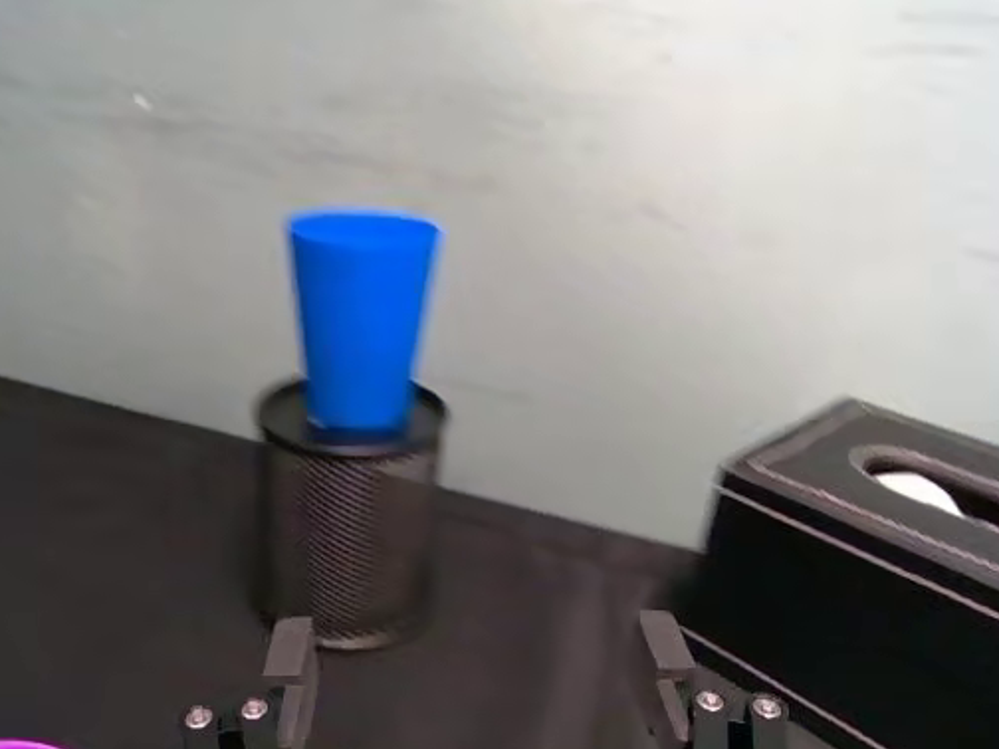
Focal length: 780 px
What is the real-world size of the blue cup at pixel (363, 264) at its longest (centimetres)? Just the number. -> 9.5
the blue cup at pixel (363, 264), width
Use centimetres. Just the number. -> 4.7
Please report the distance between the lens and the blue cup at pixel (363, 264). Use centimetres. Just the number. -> 28.2
